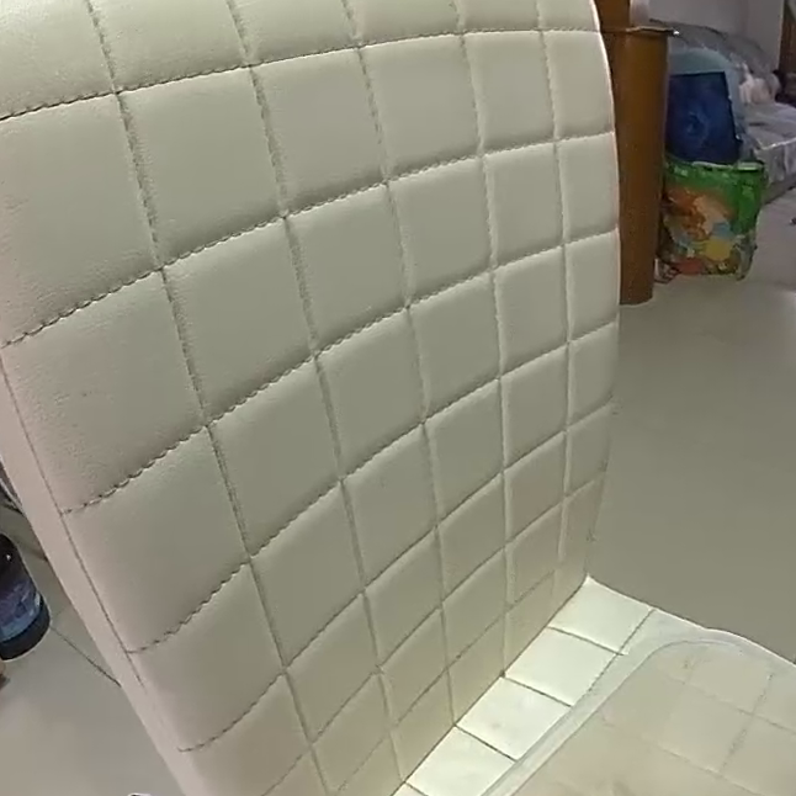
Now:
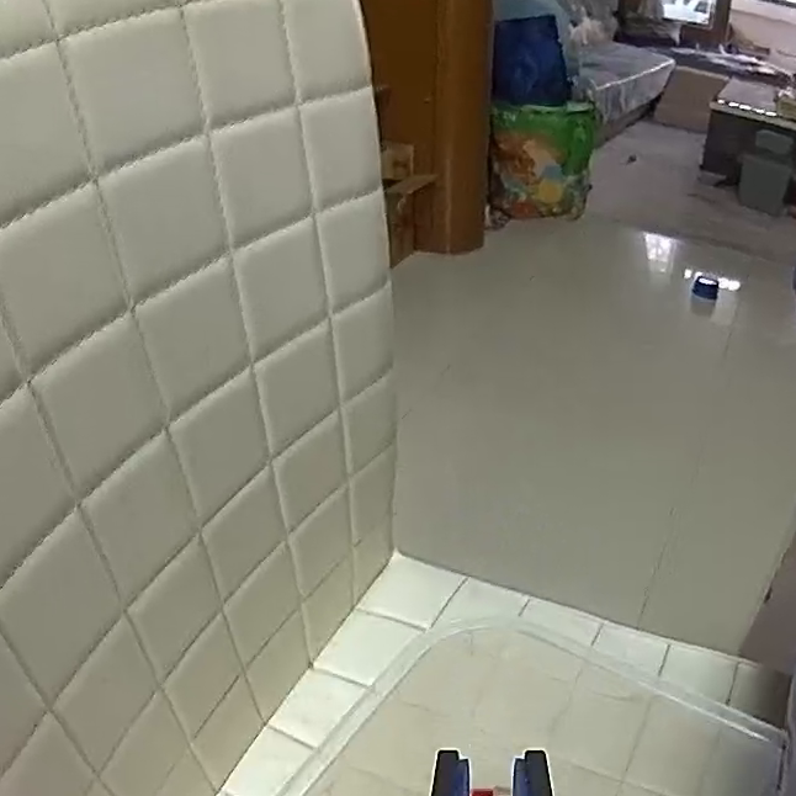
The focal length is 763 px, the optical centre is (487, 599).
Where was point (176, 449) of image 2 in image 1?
[429, 444]
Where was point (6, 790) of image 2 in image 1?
[229, 742]
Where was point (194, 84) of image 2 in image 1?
[471, 107]
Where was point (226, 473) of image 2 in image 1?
[466, 475]
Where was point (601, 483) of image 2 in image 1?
[761, 540]
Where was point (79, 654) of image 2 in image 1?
[319, 623]
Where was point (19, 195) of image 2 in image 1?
[323, 182]
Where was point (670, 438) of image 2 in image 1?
out of view
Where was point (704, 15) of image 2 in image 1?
out of view
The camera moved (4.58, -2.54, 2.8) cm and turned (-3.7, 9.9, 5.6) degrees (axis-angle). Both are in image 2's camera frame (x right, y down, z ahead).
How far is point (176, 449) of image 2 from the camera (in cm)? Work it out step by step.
Match in image 1: (429, 444)
Lens distortion: too large to triangulate
Depth ≈ 33.9 cm
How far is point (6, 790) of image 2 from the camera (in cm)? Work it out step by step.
Match in image 1: (229, 742)
Lens distortion: too large to triangulate
Depth ≈ 27.6 cm
